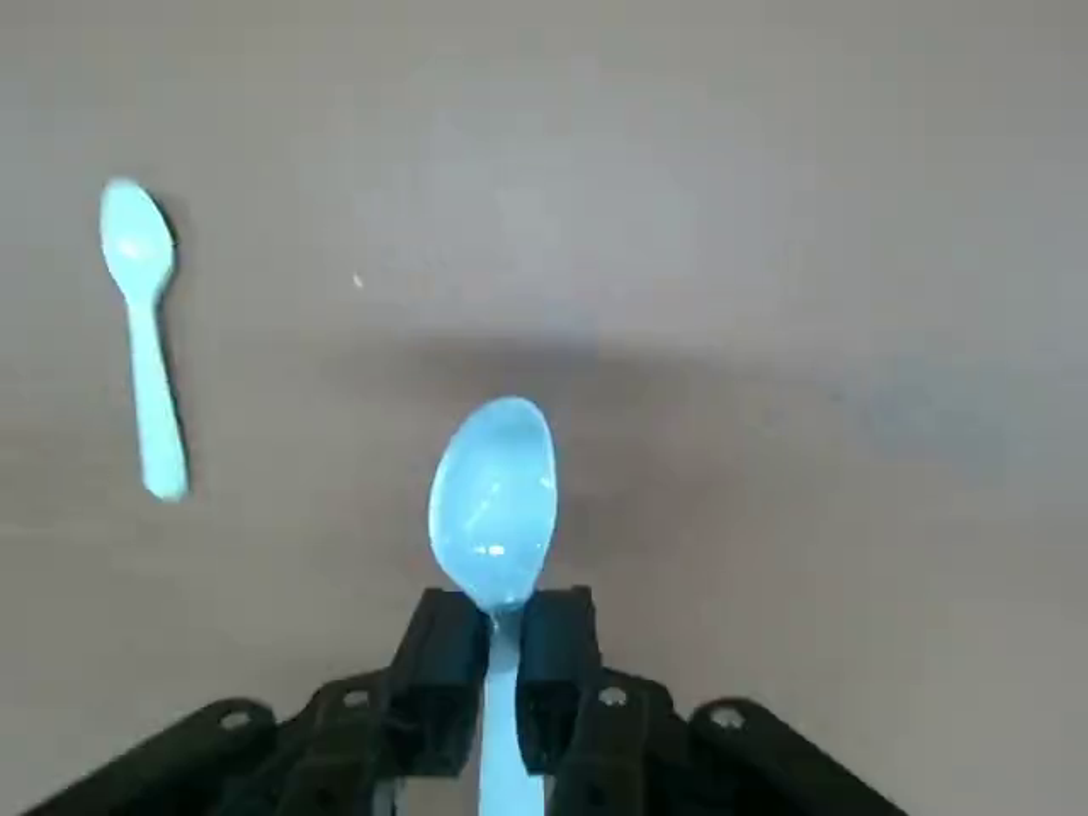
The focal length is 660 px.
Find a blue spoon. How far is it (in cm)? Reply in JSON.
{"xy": [138, 245], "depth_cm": 31.9}
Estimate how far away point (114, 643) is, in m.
0.37
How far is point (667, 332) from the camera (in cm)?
33.5
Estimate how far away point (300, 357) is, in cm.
33.6
